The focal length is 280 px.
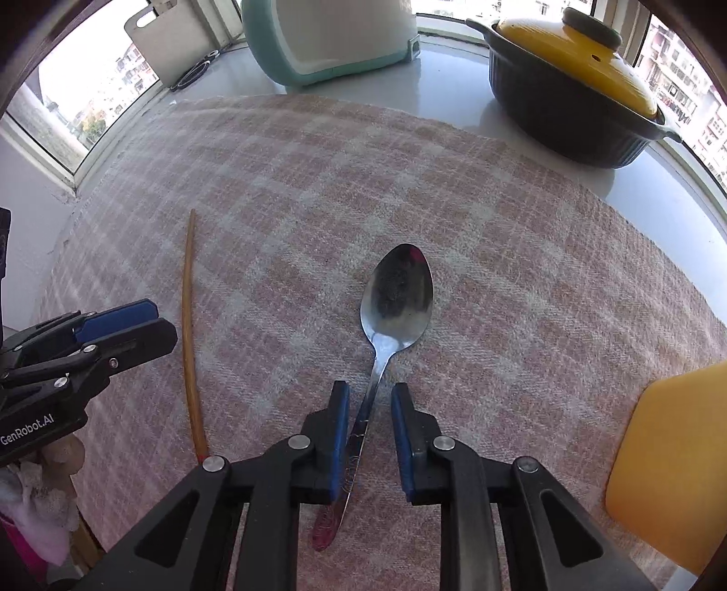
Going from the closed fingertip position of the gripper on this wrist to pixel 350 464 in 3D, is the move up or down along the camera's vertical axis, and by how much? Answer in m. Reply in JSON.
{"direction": "down", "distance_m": 0.034}

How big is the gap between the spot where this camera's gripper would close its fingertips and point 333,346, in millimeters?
29

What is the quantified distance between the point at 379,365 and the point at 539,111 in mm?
205

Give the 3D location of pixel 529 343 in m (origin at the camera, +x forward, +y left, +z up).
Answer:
(0.124, -0.083, -0.014)

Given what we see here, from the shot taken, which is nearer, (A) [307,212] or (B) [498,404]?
(B) [498,404]

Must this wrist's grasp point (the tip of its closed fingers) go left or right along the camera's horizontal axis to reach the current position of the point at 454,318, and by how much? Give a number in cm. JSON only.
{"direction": "right", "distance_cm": 4.2}

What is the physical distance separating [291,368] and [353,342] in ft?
0.115

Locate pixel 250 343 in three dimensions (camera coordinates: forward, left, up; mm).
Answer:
(144, 64, -15)

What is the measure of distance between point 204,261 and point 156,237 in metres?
0.077

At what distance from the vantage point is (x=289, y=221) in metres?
0.161

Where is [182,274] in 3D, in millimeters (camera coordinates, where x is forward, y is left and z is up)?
(165, 129, 30)

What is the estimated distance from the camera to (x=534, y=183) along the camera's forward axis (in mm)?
146

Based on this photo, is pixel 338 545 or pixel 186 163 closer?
pixel 338 545

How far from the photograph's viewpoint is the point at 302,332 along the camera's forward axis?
0.142m

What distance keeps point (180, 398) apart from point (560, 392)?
0.219 metres

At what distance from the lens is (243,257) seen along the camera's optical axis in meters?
0.159

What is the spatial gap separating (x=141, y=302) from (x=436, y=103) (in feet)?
0.874

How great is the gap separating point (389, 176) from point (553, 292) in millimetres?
119

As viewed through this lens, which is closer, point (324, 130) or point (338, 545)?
point (338, 545)

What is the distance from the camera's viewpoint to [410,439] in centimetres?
8.6

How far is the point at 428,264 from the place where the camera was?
14.1 cm

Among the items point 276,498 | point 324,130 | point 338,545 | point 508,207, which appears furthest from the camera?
point 324,130

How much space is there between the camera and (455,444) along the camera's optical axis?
8.2cm

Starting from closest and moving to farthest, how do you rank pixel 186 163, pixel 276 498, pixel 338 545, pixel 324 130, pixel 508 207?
pixel 276 498 < pixel 338 545 < pixel 508 207 < pixel 324 130 < pixel 186 163

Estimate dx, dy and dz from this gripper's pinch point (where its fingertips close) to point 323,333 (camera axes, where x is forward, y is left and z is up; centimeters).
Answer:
(1.1, 2.2, 2.8)

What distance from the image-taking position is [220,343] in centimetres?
14.7

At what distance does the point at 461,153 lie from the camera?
0.520ft
